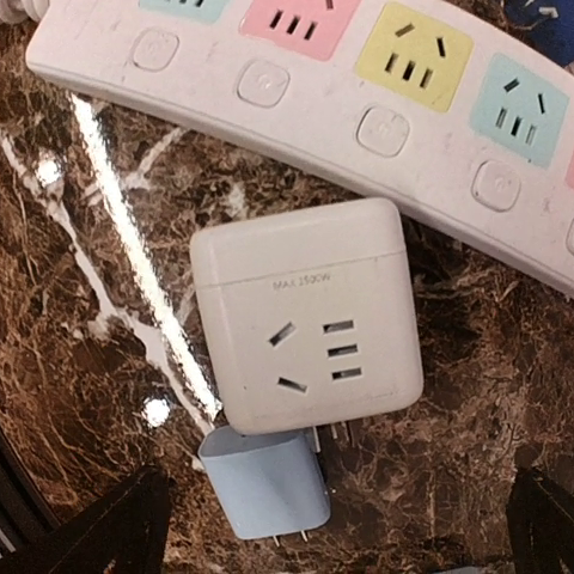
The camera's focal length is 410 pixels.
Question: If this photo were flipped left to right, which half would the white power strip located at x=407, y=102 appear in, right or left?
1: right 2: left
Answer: 2

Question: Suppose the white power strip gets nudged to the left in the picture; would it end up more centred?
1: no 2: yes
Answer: 2

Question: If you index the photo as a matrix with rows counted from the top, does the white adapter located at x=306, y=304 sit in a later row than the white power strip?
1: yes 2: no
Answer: 1

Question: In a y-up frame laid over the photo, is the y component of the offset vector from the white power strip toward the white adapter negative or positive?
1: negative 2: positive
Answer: 1

